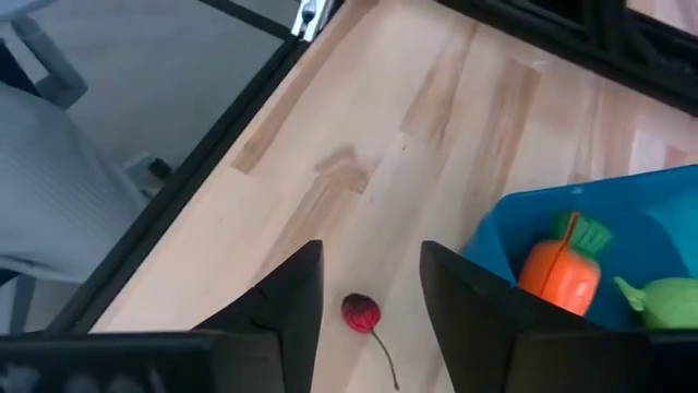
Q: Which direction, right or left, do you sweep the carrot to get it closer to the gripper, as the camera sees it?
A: left
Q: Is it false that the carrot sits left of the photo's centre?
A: yes
